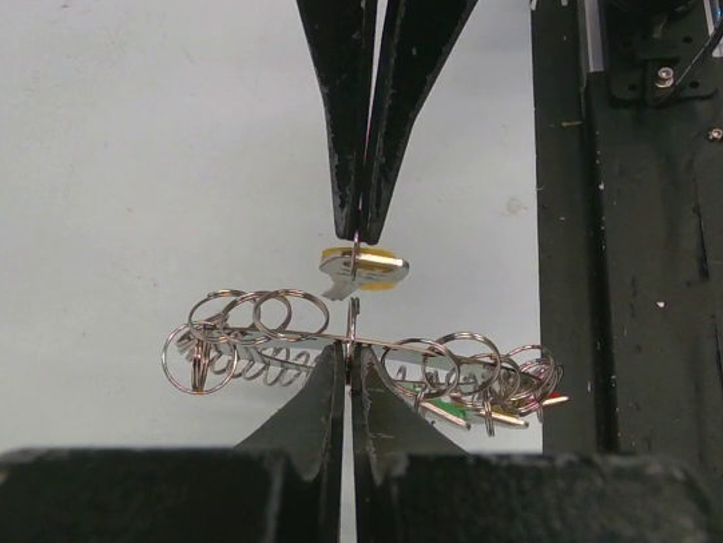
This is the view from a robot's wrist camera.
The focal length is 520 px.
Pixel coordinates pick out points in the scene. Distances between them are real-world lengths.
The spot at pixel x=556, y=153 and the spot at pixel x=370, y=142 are 31.1 centimetres apart.
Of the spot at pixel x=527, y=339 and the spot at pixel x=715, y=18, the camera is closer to the spot at pixel x=527, y=339.
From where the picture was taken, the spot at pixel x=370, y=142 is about 12.3 centimetres away.
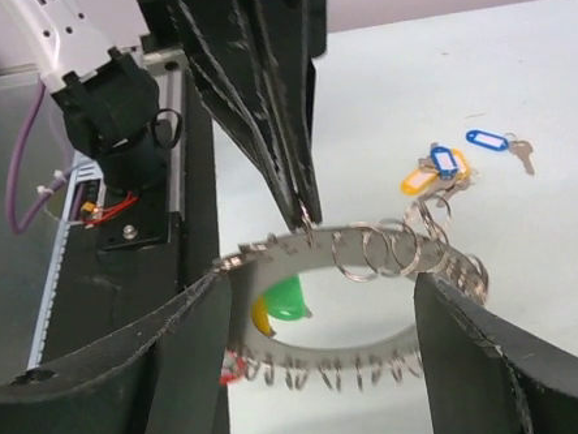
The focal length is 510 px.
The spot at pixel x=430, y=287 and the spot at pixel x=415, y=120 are 51.1 centimetres apart.
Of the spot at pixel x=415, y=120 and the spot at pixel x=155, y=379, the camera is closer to the spot at pixel x=155, y=379.
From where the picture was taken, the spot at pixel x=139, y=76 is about 50.0 centimetres away.
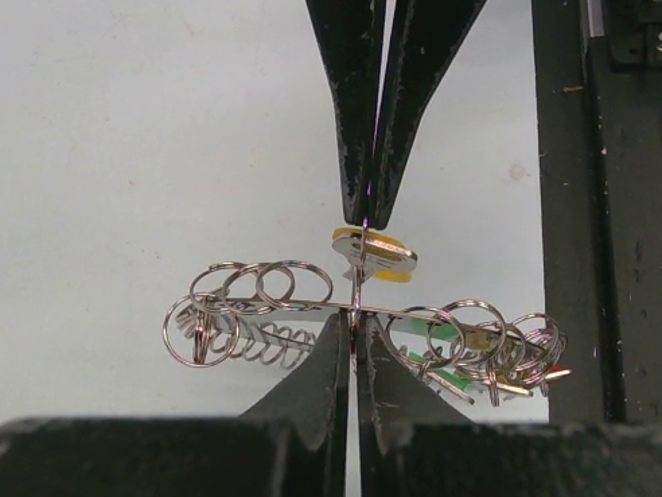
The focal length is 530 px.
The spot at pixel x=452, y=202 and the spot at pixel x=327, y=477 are 34.3 centimetres apart.
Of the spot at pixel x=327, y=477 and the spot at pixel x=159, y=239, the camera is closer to the spot at pixel x=327, y=477.
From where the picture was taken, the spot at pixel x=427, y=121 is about 40.2 centimetres away.
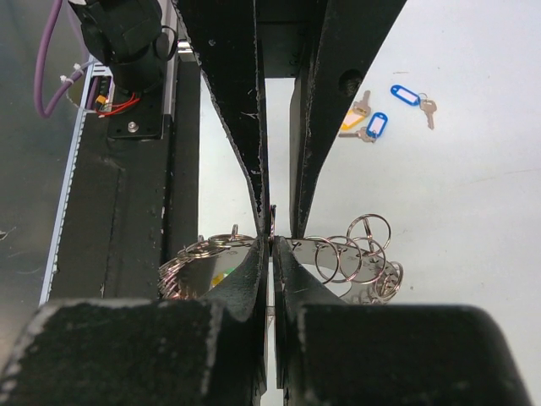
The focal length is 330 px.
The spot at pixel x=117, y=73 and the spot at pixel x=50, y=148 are 13.7 centimetres apart.
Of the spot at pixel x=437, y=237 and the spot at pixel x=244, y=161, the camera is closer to the spot at pixel x=244, y=161.
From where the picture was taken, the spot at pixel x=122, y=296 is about 36.7 centimetres away.
